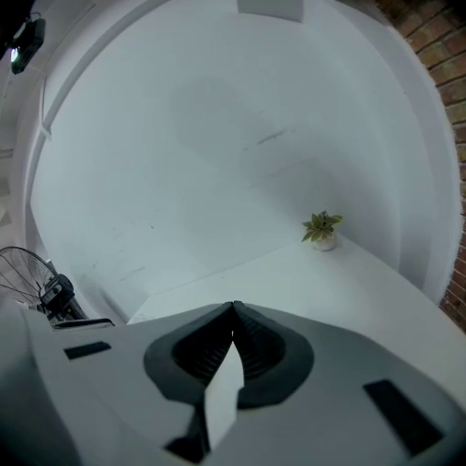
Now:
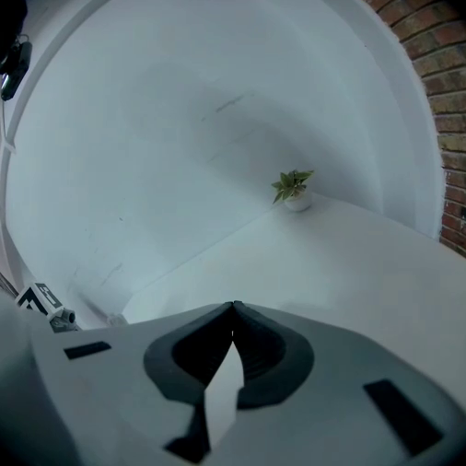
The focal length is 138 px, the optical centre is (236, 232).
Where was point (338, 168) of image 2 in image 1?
[364, 209]
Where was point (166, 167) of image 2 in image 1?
[205, 187]
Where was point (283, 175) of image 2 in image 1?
[314, 216]
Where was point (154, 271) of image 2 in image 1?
[175, 278]
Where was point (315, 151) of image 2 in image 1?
[345, 191]
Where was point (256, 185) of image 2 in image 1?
[286, 217]
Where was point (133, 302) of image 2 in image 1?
[148, 303]
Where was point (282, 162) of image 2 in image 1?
[316, 201]
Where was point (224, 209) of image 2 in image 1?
[253, 235]
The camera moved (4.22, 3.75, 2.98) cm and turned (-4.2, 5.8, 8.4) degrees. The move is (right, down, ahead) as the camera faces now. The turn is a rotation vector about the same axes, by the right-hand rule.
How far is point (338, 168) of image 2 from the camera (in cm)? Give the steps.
In image 1: (364, 209)
Lens distortion: too large to triangulate
Depth by eye ~ 34.2 cm
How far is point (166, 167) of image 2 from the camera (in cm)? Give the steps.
In image 1: (205, 187)
Lens distortion: too large to triangulate
Depth by eye ~ 33.1 cm
